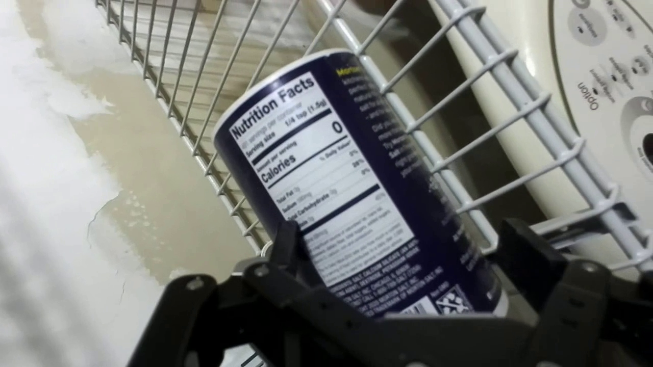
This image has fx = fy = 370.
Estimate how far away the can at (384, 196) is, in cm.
16.4
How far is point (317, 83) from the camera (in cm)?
15.5
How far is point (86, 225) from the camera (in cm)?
34.4
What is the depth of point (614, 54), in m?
0.311
